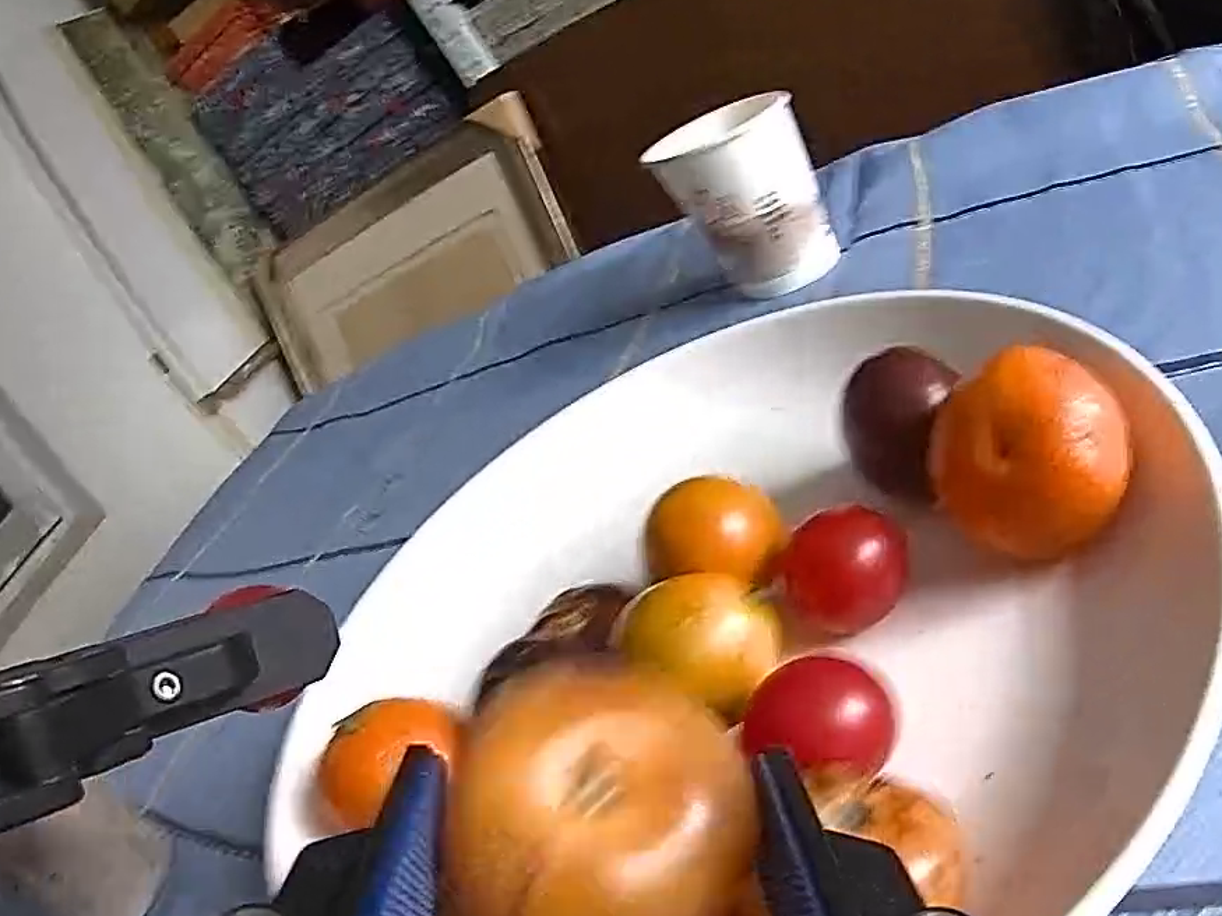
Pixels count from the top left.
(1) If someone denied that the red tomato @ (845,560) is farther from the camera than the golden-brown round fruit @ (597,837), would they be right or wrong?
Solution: wrong
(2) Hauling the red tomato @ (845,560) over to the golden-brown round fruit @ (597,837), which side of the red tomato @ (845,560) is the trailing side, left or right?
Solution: right
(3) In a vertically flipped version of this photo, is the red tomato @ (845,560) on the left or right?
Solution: right
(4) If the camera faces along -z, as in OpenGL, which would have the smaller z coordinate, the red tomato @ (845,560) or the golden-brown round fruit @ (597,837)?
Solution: the red tomato
